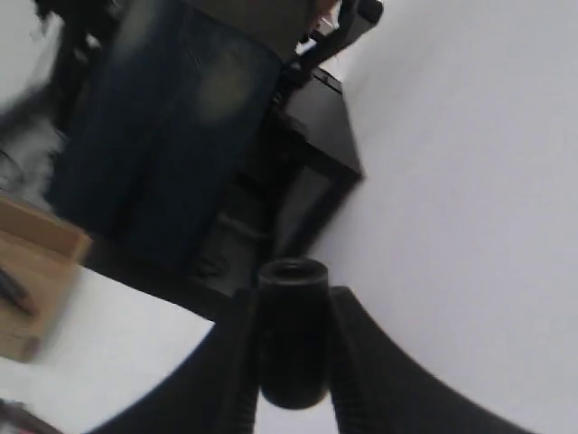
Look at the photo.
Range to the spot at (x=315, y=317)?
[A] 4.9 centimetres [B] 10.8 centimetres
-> B
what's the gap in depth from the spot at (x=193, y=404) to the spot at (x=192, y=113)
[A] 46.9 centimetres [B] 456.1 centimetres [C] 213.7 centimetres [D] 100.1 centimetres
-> D
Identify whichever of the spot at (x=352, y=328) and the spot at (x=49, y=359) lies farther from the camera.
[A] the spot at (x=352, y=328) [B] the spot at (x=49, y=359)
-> B
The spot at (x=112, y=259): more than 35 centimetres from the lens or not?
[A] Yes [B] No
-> A
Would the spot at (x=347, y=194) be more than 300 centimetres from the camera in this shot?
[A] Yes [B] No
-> B
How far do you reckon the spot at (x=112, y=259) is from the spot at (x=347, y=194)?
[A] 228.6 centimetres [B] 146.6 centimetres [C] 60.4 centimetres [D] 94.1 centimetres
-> D
